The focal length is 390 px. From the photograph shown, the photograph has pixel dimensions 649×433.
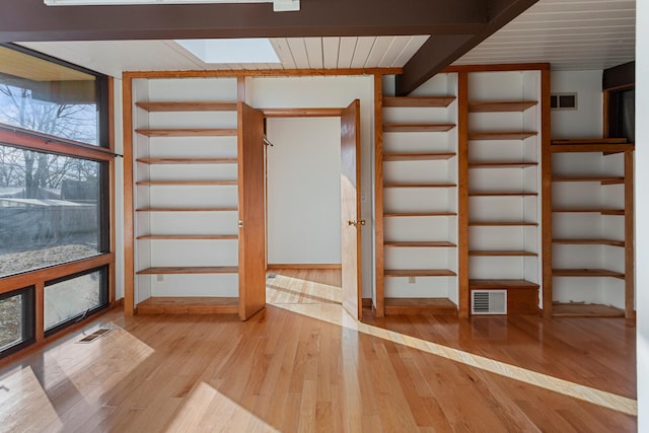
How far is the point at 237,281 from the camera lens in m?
4.32

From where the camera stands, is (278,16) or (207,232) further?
(207,232)

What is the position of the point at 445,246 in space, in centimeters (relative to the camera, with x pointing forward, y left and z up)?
(400, -125, -31)

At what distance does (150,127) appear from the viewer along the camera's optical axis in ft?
13.8

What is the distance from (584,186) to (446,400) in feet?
9.86

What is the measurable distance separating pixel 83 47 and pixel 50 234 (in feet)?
5.33

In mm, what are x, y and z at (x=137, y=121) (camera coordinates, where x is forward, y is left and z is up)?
(4004, 1929, 983)

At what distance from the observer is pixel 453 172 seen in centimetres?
395

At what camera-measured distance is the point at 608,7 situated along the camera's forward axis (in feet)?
8.75

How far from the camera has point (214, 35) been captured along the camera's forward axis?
2.46m

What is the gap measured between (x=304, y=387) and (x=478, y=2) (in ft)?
8.33

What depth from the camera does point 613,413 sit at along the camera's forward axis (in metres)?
2.12

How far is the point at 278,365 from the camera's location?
108 inches

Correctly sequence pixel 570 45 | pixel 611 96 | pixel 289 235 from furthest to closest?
pixel 289 235 → pixel 611 96 → pixel 570 45

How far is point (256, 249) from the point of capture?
13.4 feet

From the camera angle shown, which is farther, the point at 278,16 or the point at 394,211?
the point at 394,211

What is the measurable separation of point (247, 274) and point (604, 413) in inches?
115

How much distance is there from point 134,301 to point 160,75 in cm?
232

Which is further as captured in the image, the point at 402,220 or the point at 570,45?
the point at 402,220

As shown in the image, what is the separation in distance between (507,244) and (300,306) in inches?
90.9

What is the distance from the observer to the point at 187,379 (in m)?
2.53

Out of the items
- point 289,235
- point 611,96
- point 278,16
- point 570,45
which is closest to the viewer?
point 278,16

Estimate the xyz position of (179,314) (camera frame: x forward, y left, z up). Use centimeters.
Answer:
(397, 148, -101)
